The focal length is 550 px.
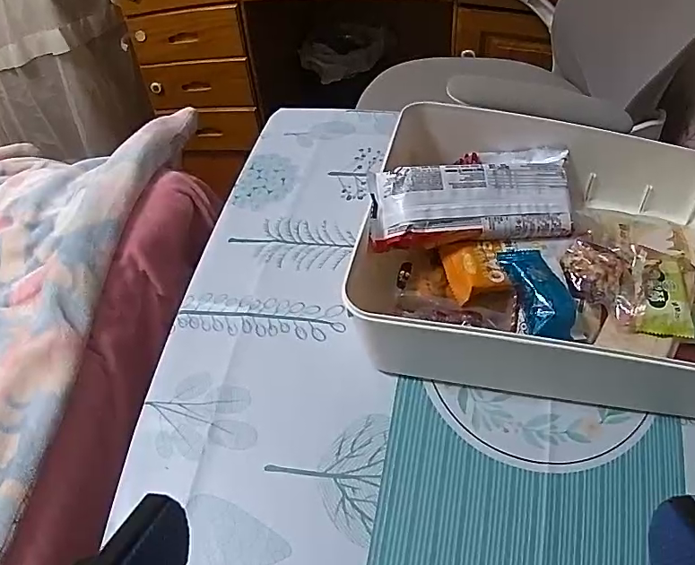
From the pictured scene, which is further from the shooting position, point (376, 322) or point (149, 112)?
point (149, 112)

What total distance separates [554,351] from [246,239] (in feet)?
1.020

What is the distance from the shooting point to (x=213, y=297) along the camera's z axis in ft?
1.597

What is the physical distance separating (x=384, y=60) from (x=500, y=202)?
1.360m

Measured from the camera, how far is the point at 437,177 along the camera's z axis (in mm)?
404

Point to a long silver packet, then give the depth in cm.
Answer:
(475,190), 40.7 cm

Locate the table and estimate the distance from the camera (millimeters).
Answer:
[273, 437], 398 millimeters

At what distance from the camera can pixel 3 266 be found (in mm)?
721

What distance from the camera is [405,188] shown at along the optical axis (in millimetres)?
402

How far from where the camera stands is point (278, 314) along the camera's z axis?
0.468 metres

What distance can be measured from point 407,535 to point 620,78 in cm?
68.4

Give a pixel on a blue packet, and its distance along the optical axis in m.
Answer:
[538,298], 0.355 m

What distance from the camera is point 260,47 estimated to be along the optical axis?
133.6cm

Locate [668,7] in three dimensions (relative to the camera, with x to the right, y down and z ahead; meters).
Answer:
(0.418, -0.393, 0.595)

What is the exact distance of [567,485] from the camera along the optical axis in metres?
0.351

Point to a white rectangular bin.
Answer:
(560, 378)

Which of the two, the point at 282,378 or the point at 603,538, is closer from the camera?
the point at 603,538

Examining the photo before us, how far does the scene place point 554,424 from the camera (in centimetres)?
38.1

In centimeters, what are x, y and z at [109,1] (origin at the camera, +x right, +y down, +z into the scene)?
(-66.1, -77.5, 127.1)

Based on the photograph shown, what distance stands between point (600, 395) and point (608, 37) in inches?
25.47

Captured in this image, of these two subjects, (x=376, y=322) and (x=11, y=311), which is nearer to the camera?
(x=376, y=322)
